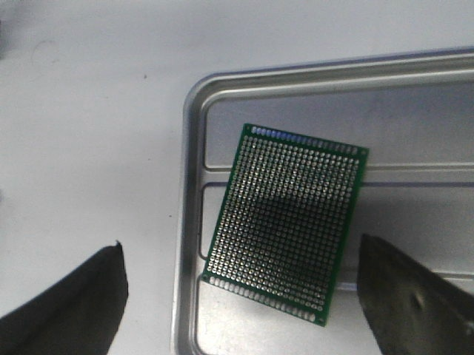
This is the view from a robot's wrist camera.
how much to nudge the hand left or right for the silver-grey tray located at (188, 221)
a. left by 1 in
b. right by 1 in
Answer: a
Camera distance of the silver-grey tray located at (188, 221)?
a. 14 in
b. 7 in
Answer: b
